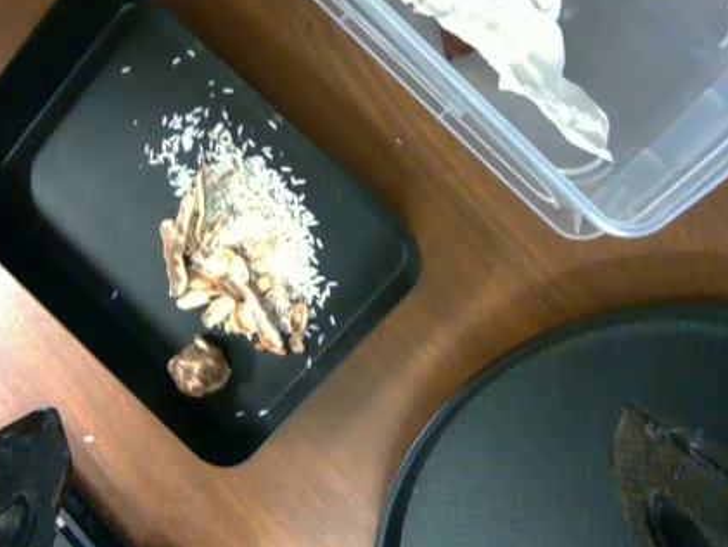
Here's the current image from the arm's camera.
(1) camera to the small black tray at x=51, y=186 distance pls
Answer in inches. Digits only.
Solution: 15.0
(2) need to line the fingers up with the small black tray at x=51, y=186, which way, left or right?
Solution: left
